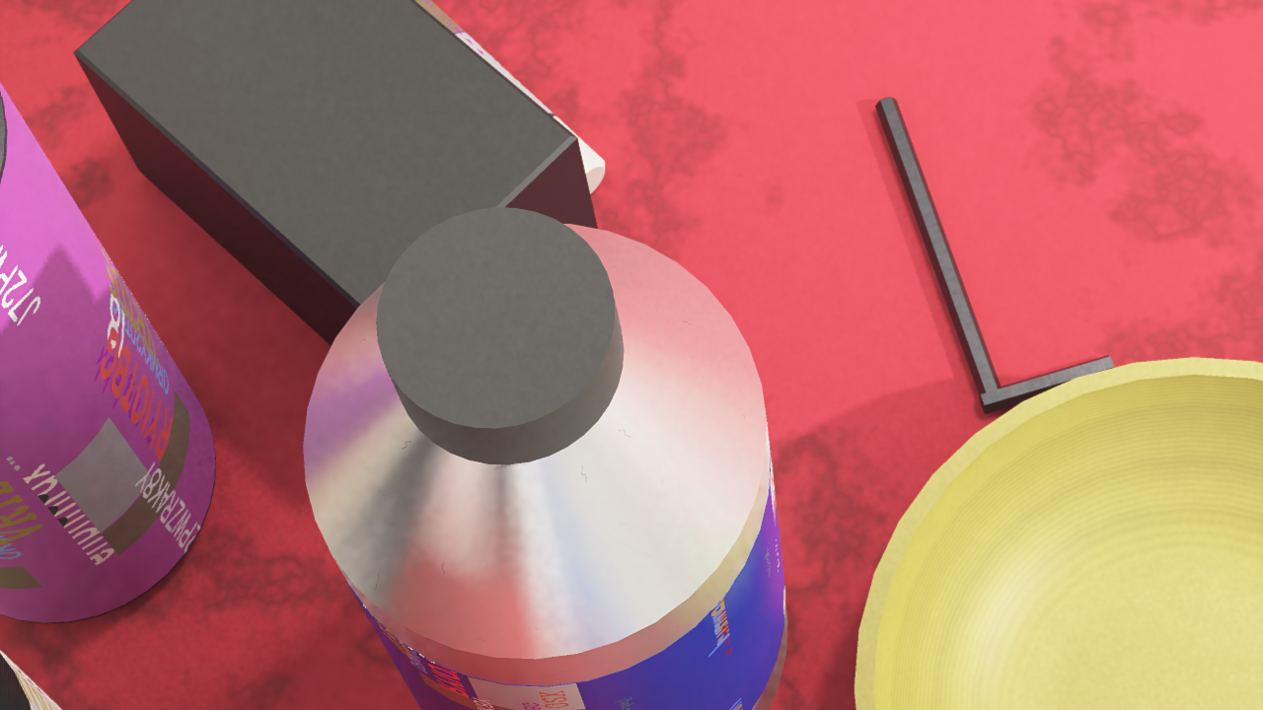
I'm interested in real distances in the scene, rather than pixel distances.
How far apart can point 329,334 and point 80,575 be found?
6.3 cm

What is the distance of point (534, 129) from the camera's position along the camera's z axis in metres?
0.452

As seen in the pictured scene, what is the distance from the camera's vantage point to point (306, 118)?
45.7cm

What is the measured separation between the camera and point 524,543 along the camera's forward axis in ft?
1.176

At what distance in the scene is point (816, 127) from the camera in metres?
0.501

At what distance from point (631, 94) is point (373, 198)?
7.4 cm

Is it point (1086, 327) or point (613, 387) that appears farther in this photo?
point (1086, 327)

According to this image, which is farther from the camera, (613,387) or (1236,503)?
(1236,503)

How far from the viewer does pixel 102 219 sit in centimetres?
50.6

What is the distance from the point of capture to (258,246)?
1.543 ft

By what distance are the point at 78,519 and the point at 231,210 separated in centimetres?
6.1

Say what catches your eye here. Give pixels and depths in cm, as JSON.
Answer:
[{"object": "hex key", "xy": [955, 284], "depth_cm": 48.3}]

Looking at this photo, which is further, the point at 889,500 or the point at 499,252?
the point at 889,500

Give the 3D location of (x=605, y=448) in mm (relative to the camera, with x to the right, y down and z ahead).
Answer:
(-3, 12, 355)

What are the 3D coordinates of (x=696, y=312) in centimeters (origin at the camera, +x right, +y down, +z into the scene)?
(0.9, -0.6, 37.8)

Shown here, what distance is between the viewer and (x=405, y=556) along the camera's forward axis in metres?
0.366

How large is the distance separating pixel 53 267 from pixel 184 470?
80mm

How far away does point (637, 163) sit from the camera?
1.643 feet
